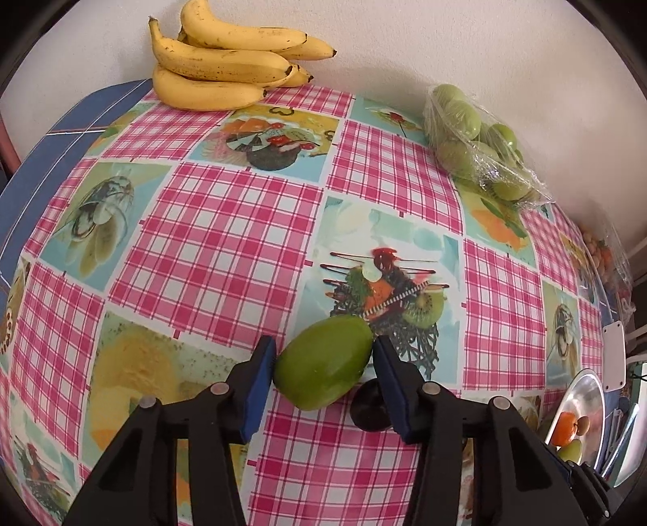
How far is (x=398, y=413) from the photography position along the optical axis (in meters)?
0.075

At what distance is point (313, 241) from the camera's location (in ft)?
0.529

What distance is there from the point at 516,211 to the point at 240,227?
1.029 ft

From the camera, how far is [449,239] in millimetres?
185

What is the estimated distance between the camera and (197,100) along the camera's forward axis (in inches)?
7.38

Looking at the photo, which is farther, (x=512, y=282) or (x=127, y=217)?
(x=512, y=282)

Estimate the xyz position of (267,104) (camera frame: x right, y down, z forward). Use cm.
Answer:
(-6.2, -19.5, 22.4)

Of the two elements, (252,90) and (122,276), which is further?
(252,90)

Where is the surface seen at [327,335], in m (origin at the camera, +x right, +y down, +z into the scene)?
(0.002, 0.026, 0.110)

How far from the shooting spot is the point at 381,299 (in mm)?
155

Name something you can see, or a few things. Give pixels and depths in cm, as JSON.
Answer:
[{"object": "dark plum", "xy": [370, 409], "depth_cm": 11.0}, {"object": "green mango", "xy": [324, 362], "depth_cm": 10.4}]

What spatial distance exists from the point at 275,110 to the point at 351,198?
0.481 ft

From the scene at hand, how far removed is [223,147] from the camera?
182mm

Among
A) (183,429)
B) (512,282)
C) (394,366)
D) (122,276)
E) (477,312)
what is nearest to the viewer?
(183,429)

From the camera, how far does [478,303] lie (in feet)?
0.549

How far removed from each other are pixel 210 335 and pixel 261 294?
0.039 metres

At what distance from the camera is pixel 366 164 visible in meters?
0.201

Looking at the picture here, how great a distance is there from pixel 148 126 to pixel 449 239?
1.084 ft
